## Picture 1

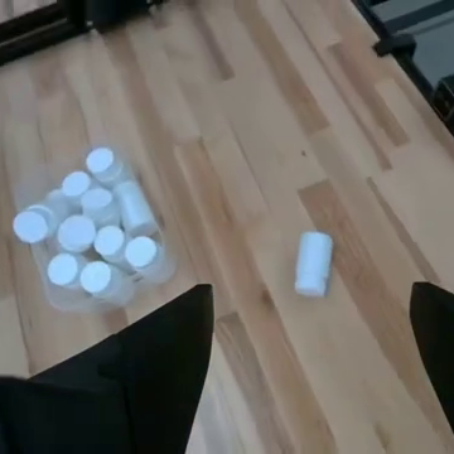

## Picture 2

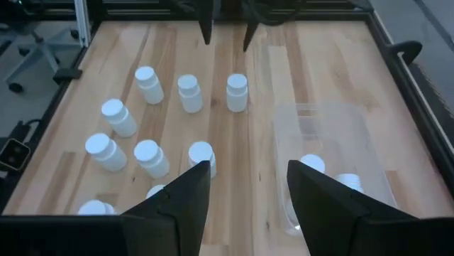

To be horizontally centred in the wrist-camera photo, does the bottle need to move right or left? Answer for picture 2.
right

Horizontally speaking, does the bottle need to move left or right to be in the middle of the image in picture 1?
right

